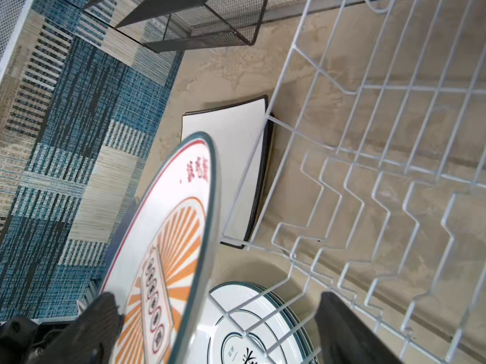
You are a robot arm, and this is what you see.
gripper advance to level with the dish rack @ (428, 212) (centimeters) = 15.3
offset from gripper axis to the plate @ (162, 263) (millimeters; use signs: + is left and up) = +29, -26
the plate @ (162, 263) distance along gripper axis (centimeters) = 4.5
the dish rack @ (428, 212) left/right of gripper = right
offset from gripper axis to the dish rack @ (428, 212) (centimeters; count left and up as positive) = -21.8, -7.8
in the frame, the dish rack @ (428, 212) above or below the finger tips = above
